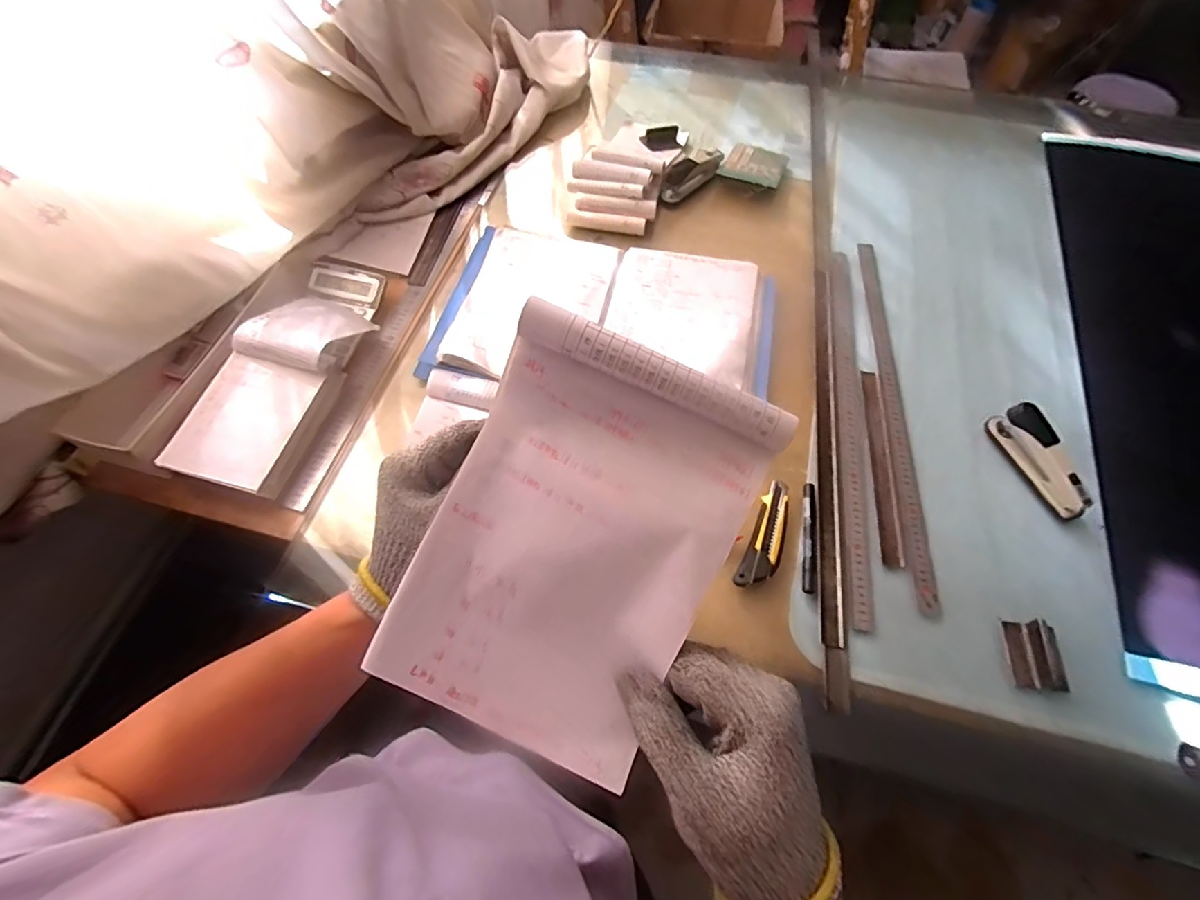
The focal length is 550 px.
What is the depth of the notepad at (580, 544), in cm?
25.4
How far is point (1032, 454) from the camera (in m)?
0.677
